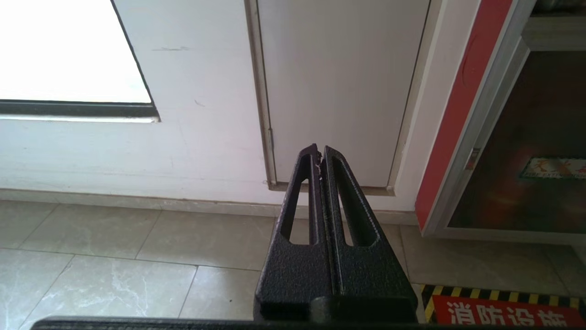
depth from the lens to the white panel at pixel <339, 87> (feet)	3.4
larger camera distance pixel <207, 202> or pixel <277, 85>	pixel <207, 202>
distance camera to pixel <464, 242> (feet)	4.2
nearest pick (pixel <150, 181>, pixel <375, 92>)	pixel <375, 92>
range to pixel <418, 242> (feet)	4.3
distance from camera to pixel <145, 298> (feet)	3.8
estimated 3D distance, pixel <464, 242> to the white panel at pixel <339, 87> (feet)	2.9
